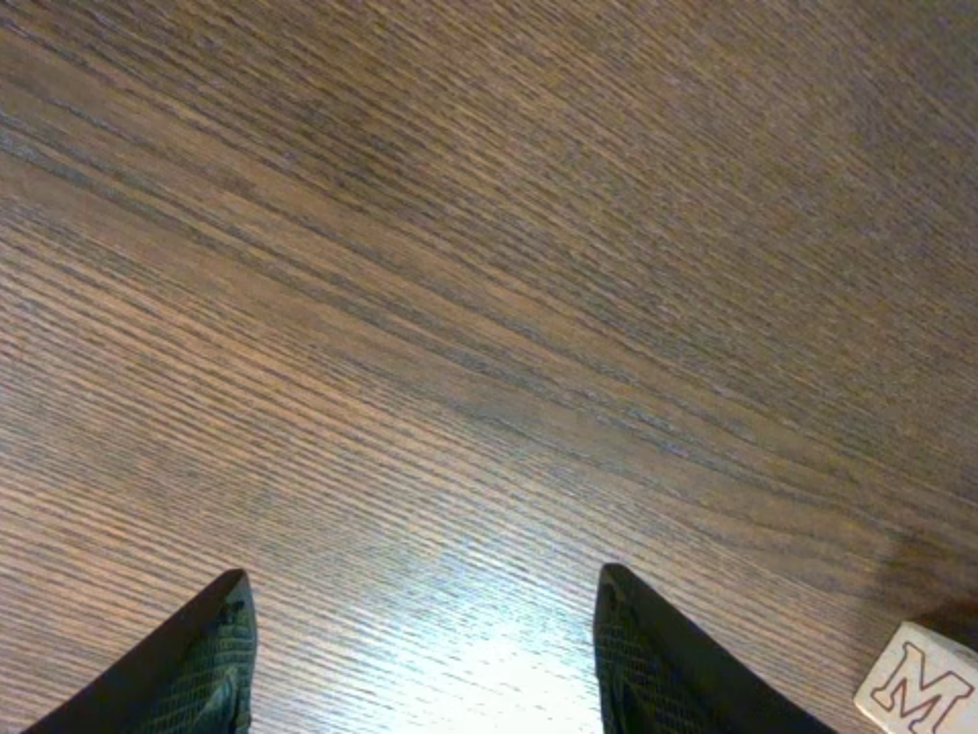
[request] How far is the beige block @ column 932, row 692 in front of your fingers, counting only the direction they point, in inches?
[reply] Approx. 2.0 in
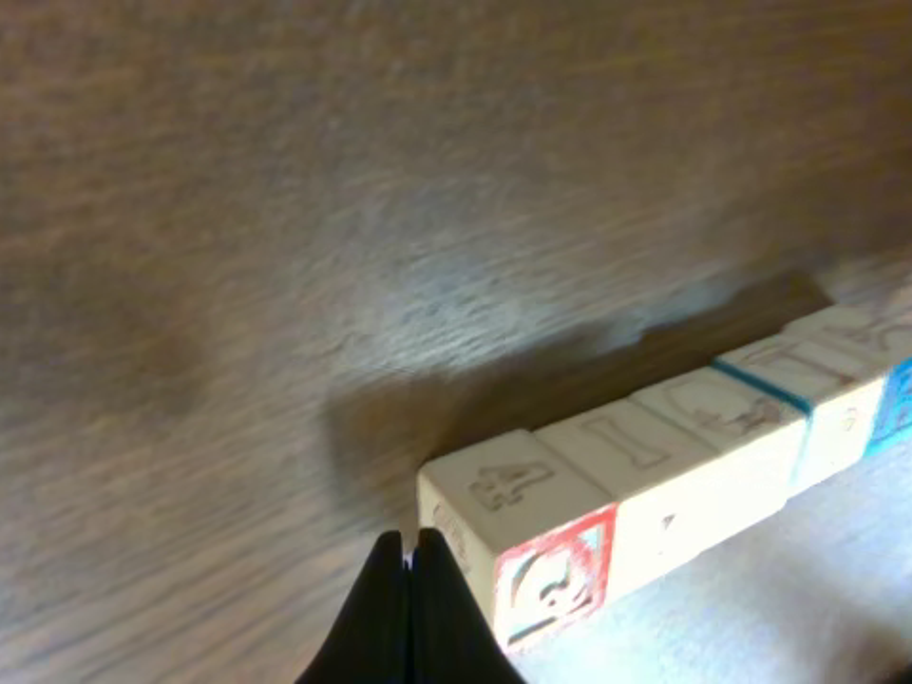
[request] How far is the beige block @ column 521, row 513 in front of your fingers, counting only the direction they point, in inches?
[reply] Approx. 0.9 in
